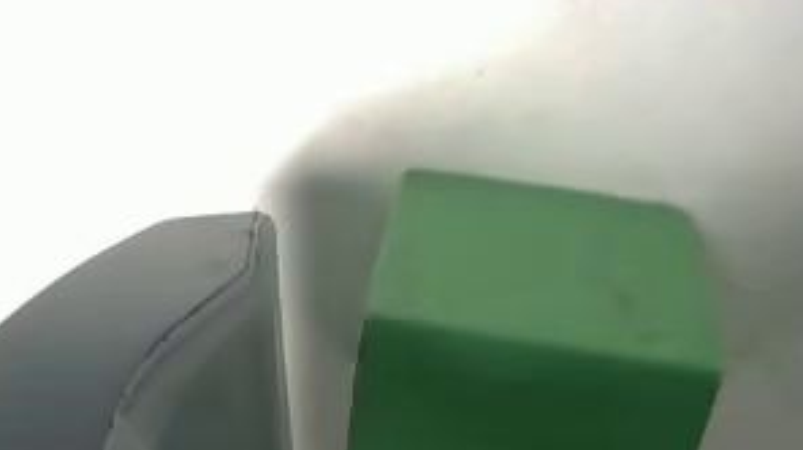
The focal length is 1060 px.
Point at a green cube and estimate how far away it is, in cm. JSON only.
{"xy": [530, 389], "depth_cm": 11.7}
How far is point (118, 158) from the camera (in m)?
0.162
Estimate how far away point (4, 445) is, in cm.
8.7
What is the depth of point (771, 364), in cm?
15.4
